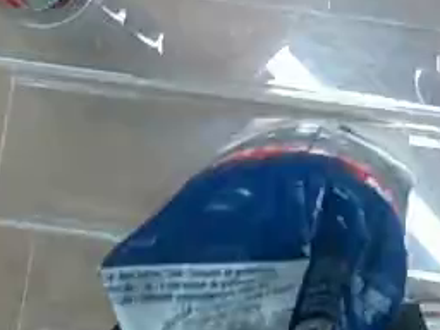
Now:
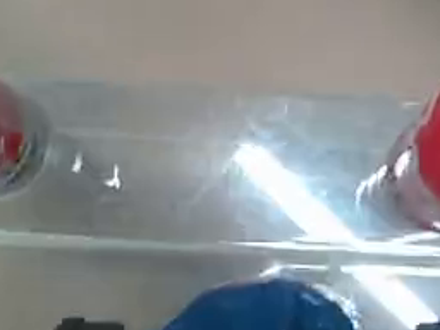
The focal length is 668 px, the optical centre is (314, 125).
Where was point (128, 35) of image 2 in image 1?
out of view
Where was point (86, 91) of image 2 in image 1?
out of view
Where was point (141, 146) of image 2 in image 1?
out of view
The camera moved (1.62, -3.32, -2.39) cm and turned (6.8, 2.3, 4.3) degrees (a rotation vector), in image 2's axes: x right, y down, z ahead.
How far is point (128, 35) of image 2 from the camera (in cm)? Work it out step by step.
Match in image 1: out of view, so can't triangulate
Depth ≈ 48.2 cm
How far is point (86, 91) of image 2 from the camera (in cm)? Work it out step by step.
Match in image 1: out of view, so can't triangulate
Depth ≈ 31.8 cm
